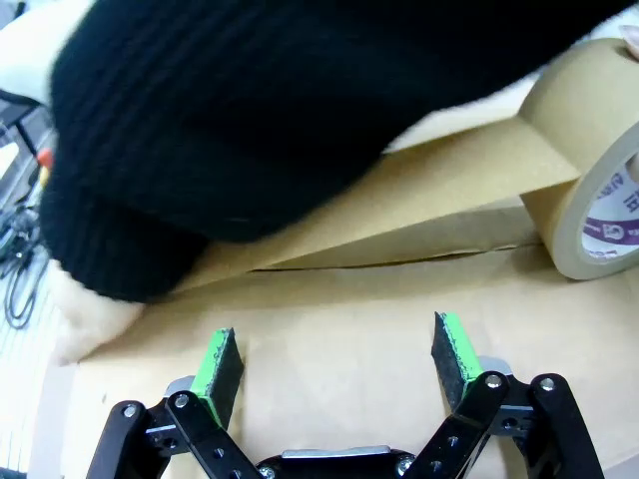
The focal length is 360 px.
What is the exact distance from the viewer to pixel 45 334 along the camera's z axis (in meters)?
0.450

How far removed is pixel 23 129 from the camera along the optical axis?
1.605 metres

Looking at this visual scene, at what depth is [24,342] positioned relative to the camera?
446mm

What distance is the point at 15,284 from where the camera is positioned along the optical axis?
1.694 feet

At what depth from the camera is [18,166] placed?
1891 mm

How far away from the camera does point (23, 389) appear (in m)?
0.397

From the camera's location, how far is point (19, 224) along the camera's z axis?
0.547 metres

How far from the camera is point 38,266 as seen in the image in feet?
1.751

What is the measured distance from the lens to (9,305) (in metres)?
0.485
